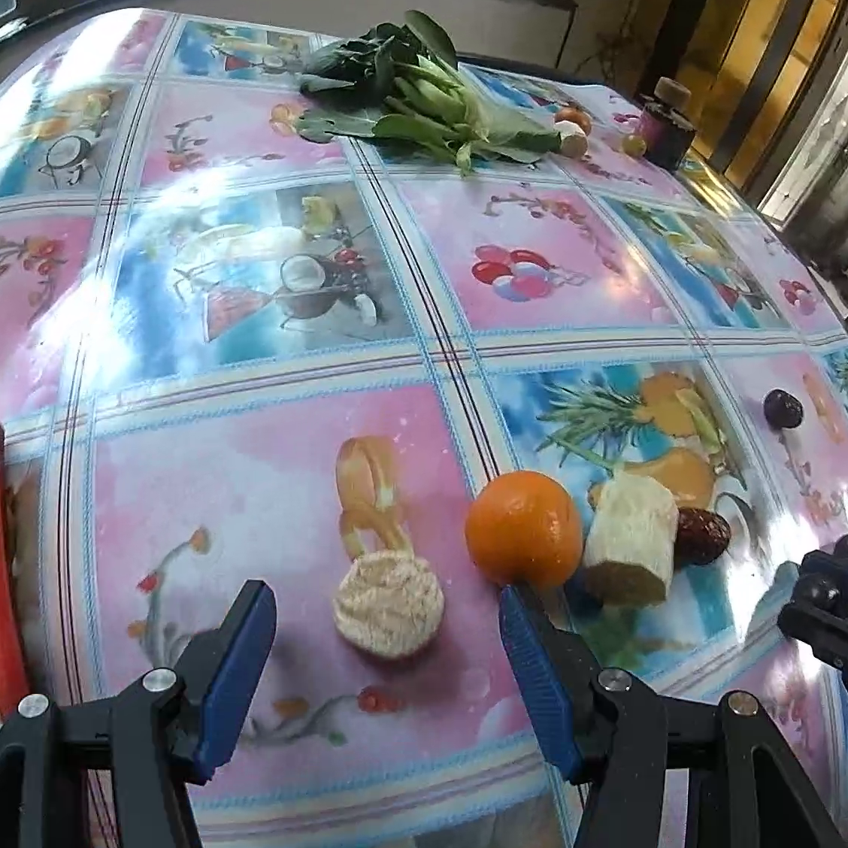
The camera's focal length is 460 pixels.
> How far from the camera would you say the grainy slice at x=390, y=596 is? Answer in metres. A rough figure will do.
0.12
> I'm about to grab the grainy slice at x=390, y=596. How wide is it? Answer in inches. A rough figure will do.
1
